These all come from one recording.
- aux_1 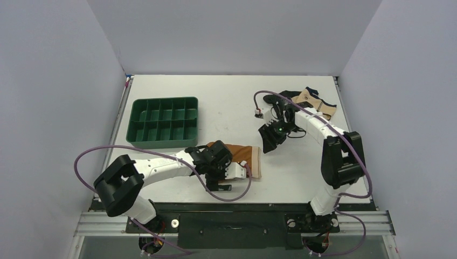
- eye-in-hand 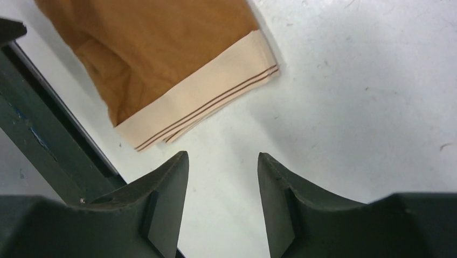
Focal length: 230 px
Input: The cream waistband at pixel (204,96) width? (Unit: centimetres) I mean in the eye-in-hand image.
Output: 4
